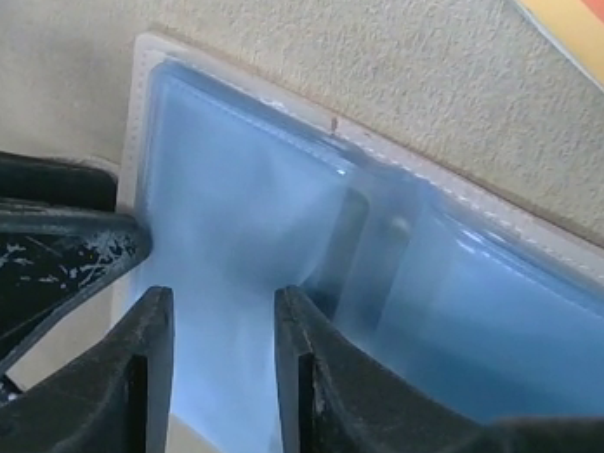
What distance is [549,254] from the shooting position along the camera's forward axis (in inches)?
4.92

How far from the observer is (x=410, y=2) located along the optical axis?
0.414 ft

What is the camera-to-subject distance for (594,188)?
4.66 inches

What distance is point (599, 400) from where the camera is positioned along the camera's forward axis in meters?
0.124

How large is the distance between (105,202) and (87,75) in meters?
0.036

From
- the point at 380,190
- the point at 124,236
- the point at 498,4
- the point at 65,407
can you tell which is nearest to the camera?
the point at 65,407

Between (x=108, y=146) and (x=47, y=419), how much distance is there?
0.127 metres

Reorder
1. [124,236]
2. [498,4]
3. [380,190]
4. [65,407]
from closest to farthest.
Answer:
1. [65,407]
2. [498,4]
3. [380,190]
4. [124,236]

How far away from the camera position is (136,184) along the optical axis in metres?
0.177

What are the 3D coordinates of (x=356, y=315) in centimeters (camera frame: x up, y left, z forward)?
(-1.9, -1.1, 14.9)

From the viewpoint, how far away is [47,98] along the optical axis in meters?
0.200

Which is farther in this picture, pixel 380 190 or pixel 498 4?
pixel 380 190

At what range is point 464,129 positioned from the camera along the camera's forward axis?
5.05 inches

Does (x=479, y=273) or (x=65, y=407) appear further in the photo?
(x=479, y=273)

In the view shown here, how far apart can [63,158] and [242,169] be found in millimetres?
79

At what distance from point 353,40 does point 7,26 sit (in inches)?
4.79

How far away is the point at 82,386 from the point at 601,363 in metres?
0.088

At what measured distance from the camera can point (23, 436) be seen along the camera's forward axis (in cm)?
6.7

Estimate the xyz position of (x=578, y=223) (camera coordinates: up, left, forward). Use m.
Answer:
(0.001, -0.047, 0.122)

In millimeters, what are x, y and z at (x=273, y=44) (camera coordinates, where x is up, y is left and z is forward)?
(39, 6, 146)

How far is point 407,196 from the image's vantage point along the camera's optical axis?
0.136 m

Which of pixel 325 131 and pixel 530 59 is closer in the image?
pixel 530 59

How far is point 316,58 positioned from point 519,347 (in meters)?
0.069
